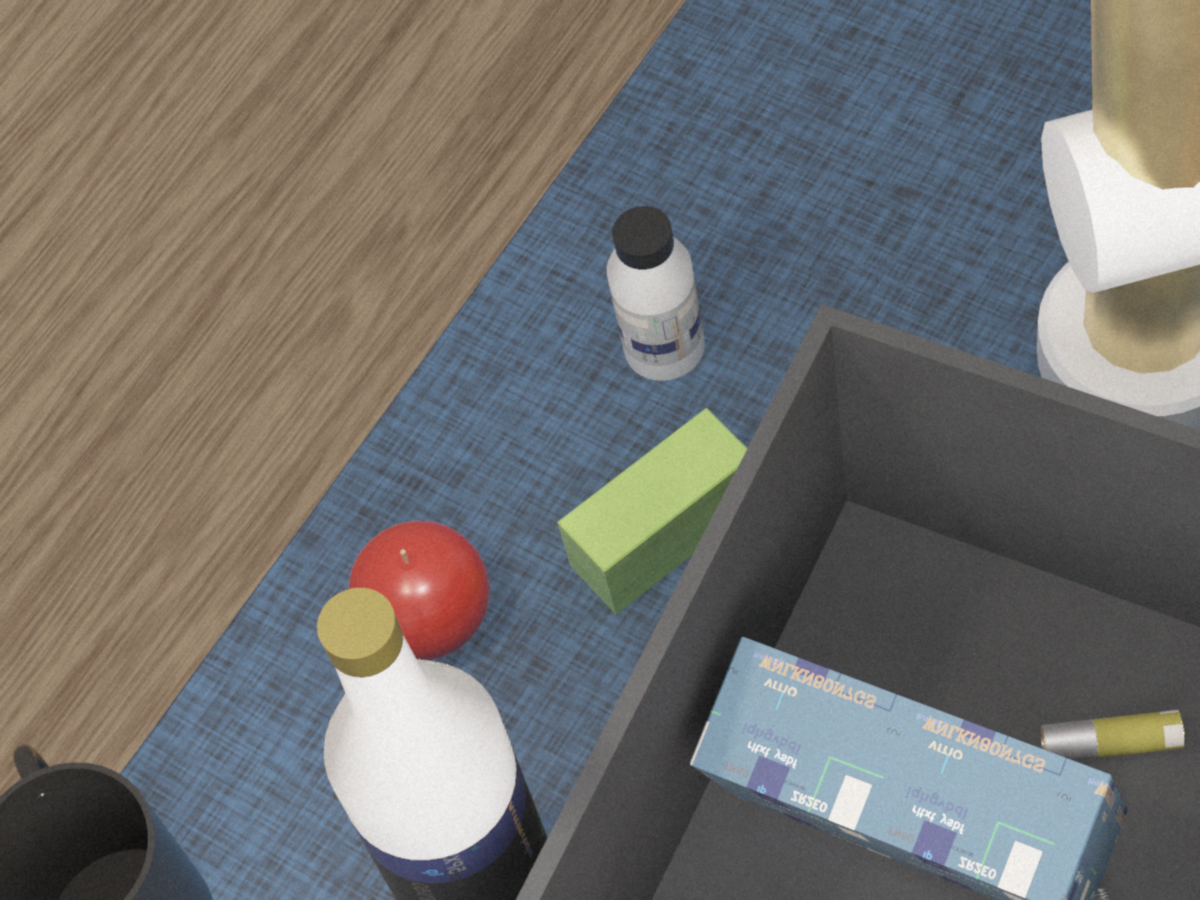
The bottle at (x=654, y=296) has a depth from the camera of 1.30m.
The mug at (x=86, y=838) sits 1.24m from the camera.
Between the point at (x=646, y=4) and the point at (x=694, y=503), the one lying at greater depth is the point at (x=646, y=4).
The estimated depth of the battery at (x=1114, y=735) from the camera is 1.21m.
Measured from the camera, the block at (x=652, y=512) is 1.27m away.
